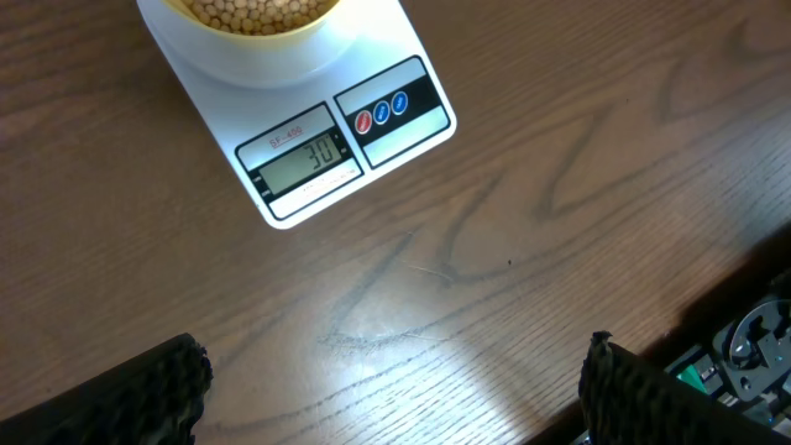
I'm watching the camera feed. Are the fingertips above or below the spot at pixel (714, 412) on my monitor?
Above.

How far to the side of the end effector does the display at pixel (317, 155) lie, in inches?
2.1 in left.

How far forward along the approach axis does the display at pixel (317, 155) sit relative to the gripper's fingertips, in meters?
0.191 m.

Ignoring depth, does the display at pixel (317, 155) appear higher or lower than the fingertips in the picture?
Higher.

